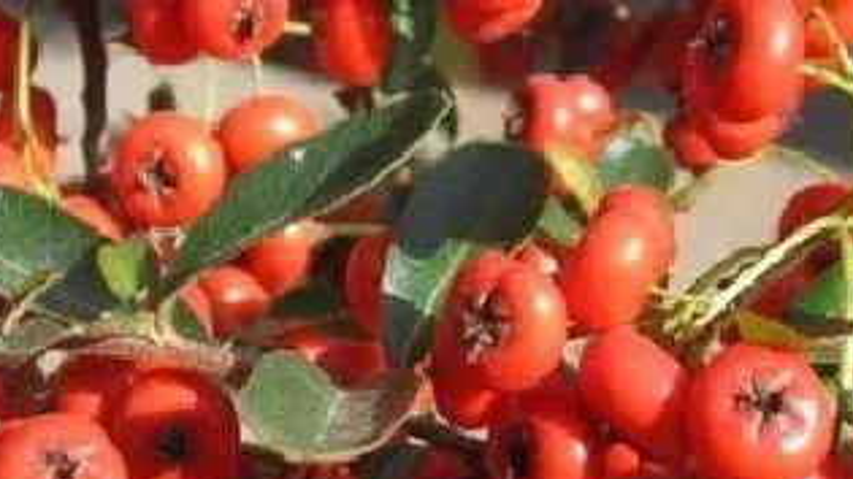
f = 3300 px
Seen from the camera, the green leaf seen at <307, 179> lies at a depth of 17.8 cm.
